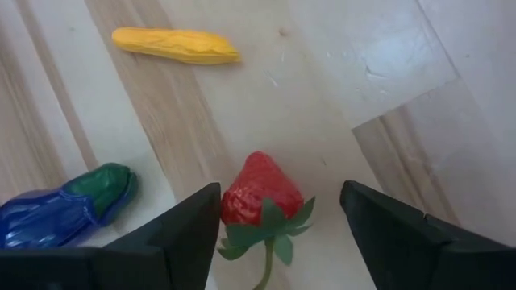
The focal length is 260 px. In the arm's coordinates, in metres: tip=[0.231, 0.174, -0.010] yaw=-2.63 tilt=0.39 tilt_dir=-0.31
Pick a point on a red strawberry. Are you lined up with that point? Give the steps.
Red strawberry: at (260, 202)
Going straight down, the gripper lands at: (284, 191)
Offset right in the image ≈ -0.004 m
Offset up in the image ≈ 0.001 m
Image right, in the arm's axes = (cos(yaw), sin(yaw)) = (cos(-2.63), sin(-2.63)) = (-0.872, -0.490)
Image up, in the arm's axes = (-sin(yaw), cos(yaw)) = (0.490, -0.872)
Move = offset right × image right + offset up × image up = -0.004 × (-0.872, -0.490) + 0.001 × (0.490, -0.872) = (0.004, 0.001) m
Target = tip + move = (0.231, 0.174) + (0.004, 0.001) = (0.235, 0.175) m
Length of the move = √(0.004² + 0.001²) = 0.004 m
Lined up (within 0.02 m)? 0.004 < 0.02, so yes
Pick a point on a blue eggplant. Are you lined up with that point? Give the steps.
Blue eggplant: at (65, 211)
Going straight down, the gripper lands at: (284, 191)
Offset right in the image ≈ -0.100 m
Offset up in the image ≈ -0.013 m
Image right, in the arm's axes = (cos(yaw), sin(yaw)) = (cos(-2.63), sin(-2.63)) = (-0.872, -0.490)
Image up, in the arm's axes = (-sin(yaw), cos(yaw)) = (0.490, -0.872)
Move = offset right × image right + offset up × image up = -0.100 × (-0.872, -0.490) + (-0.013) × (0.490, -0.872) = (0.081, 0.060) m
Target = tip + move = (0.231, 0.174) + (0.081, 0.060) = (0.312, 0.234) m
Length of the move = √(0.081² + 0.060²) = 0.101 m
Lined up (within 0.02 m)? 0.101 ≥ 0.02, so no
